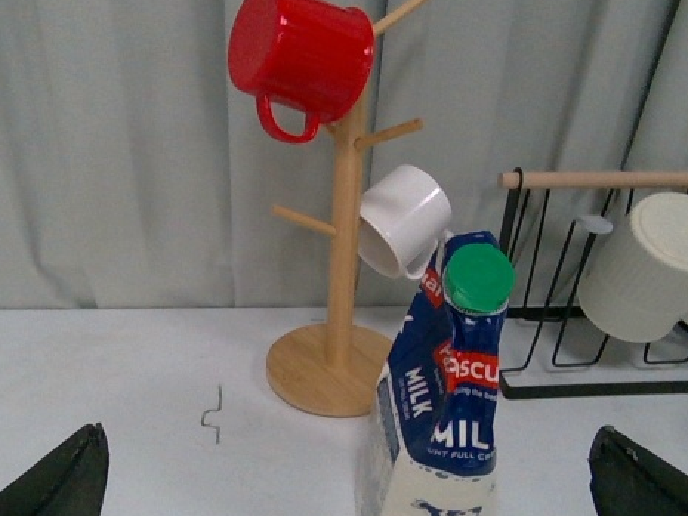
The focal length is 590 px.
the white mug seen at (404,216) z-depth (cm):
44.5
